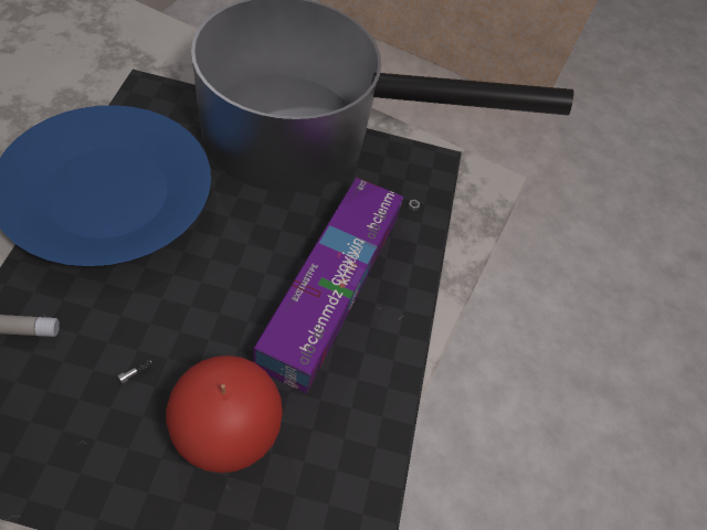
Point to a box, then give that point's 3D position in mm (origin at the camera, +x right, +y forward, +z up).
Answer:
(327,286), at (-21, 501, -17)

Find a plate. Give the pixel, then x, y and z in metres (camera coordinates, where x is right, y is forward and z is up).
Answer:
(99,186), at (-0.230, 0.566, 0.072)

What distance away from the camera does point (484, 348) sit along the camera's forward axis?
141.4 centimetres

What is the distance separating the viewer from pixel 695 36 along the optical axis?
2.232 m

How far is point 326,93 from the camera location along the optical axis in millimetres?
677

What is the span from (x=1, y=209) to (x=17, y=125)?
0.124 m

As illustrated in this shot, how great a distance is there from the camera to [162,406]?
0.465m

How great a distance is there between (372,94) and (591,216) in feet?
4.185

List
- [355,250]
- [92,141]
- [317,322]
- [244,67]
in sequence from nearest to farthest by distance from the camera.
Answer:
[317,322]
[355,250]
[92,141]
[244,67]

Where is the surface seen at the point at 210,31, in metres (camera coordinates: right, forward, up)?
(-0.134, 0.585, 0.218)

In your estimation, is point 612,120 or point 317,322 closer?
point 317,322

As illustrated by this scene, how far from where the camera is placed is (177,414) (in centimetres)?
40.3

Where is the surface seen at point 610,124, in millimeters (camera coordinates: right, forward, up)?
(764, 1907, 419)

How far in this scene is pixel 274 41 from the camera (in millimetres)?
647

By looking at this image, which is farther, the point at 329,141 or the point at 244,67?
the point at 244,67

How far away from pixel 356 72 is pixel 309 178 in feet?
0.424

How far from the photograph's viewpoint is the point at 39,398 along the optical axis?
0.455 meters

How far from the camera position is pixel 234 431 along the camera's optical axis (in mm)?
397

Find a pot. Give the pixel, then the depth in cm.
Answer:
(310, 80), 68.3 cm

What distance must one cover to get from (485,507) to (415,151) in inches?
32.80
